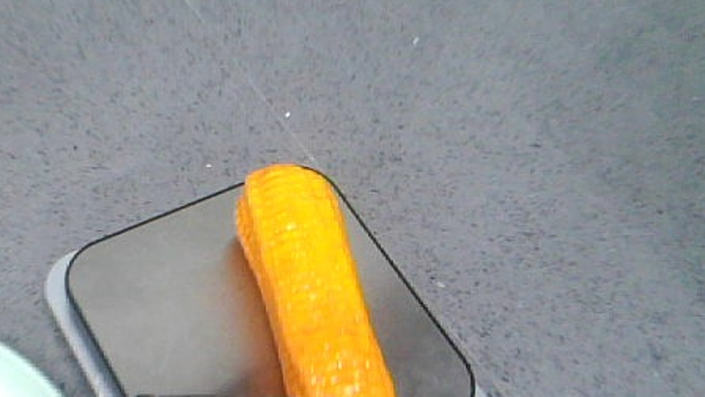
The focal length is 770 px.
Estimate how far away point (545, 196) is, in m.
0.43
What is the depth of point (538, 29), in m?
0.51
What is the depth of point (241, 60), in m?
0.46
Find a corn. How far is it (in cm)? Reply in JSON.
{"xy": [291, 227], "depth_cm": 29.4}
